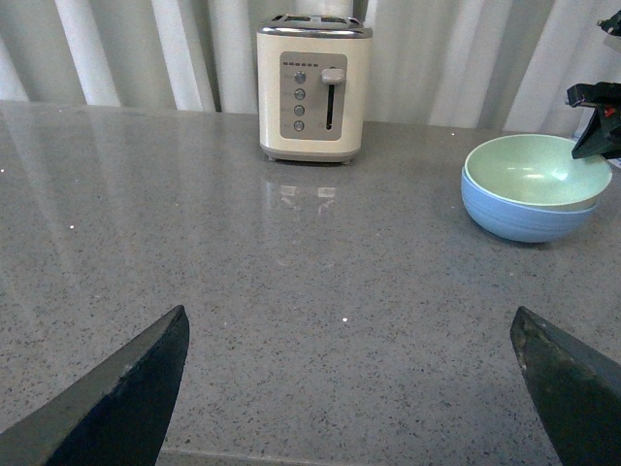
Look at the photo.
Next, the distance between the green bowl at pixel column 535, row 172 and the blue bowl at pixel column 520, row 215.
119 millimetres.
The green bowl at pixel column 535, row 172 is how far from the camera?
455 millimetres.
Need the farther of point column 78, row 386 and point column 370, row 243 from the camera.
Point column 370, row 243.
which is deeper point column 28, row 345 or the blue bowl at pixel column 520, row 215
The blue bowl at pixel column 520, row 215.
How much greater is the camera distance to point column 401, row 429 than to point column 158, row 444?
145 millimetres.
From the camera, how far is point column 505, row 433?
229 millimetres.
